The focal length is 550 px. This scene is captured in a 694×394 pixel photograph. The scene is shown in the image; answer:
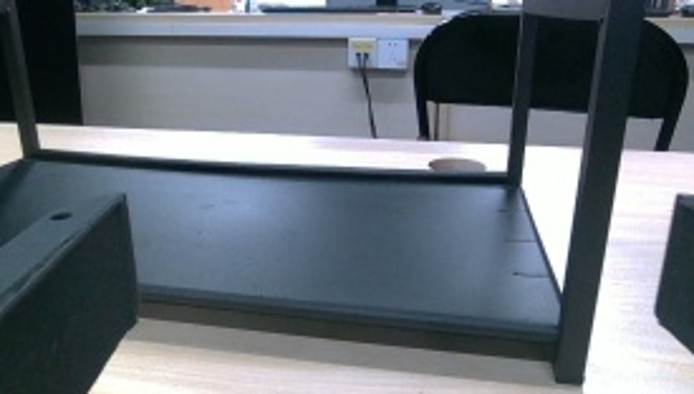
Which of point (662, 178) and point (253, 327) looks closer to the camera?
point (253, 327)

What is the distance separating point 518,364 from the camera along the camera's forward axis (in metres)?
0.23

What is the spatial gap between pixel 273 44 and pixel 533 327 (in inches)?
59.37

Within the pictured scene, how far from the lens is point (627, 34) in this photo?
18.6 centimetres

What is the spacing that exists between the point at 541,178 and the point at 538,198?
5.4 centimetres

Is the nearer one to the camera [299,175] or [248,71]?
[299,175]

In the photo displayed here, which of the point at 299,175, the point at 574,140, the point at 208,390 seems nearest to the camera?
the point at 208,390

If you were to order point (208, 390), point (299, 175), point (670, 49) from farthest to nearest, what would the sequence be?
point (670, 49) > point (299, 175) > point (208, 390)

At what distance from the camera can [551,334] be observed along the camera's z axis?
22.3 cm

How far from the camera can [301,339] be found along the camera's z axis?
243mm

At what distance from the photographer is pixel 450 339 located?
0.24 metres

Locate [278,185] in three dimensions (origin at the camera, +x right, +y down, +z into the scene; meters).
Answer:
(-0.049, -0.008, 0.396)

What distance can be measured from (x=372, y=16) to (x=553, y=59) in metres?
0.75

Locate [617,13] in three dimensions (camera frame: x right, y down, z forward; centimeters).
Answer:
(9.2, -6.3, 18.5)

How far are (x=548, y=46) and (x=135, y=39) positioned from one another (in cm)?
128.1

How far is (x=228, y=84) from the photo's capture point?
1688 millimetres

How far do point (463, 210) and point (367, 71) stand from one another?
1.29 metres

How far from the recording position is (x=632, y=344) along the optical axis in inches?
9.56

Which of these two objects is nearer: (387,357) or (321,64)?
(387,357)

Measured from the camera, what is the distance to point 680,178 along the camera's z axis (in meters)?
0.48

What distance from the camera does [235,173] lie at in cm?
41.9

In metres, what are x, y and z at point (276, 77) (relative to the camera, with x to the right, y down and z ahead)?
(-0.214, -0.364, 1.651)

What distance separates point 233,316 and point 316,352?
0.05m
